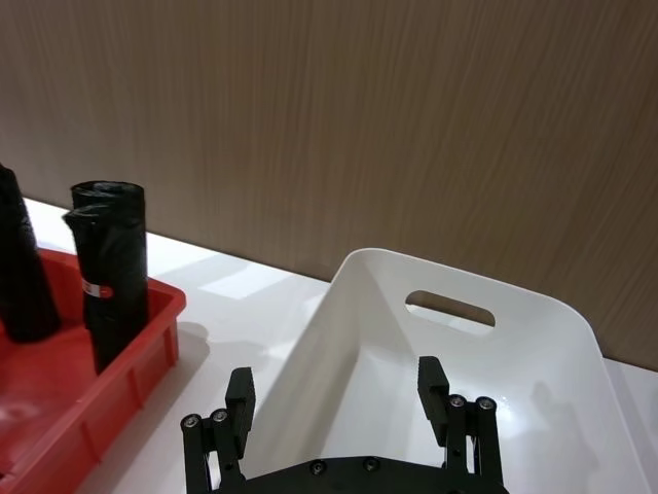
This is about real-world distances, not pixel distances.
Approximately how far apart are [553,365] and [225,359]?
0.933ft

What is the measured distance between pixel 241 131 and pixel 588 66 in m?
0.319

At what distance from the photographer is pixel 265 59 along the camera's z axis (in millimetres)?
384

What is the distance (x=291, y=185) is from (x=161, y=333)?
210mm

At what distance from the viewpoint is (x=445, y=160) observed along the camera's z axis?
0.385m

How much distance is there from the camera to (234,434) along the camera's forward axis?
13.7 cm

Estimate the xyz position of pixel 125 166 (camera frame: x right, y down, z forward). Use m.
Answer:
(-0.247, -0.100, 0.494)

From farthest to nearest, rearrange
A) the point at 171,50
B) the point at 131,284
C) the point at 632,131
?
the point at 171,50 → the point at 632,131 → the point at 131,284

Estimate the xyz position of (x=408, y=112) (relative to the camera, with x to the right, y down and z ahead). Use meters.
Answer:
(0.075, -0.124, 0.372)

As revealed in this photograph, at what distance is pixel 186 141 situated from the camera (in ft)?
1.486

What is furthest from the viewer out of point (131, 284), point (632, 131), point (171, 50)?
point (171, 50)

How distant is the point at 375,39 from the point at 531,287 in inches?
11.53

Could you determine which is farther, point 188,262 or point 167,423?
point 188,262

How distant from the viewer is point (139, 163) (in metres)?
0.486

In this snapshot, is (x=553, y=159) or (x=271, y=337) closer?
(x=553, y=159)

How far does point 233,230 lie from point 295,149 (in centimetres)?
13.8

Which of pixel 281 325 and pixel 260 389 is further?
pixel 281 325

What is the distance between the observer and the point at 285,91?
1.293 feet

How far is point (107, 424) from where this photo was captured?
0.929ft

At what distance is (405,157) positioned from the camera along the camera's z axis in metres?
0.395

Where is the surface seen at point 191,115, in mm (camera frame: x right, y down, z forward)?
(-146, -142, 435)

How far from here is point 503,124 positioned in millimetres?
354

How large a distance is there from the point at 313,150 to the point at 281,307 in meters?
0.173
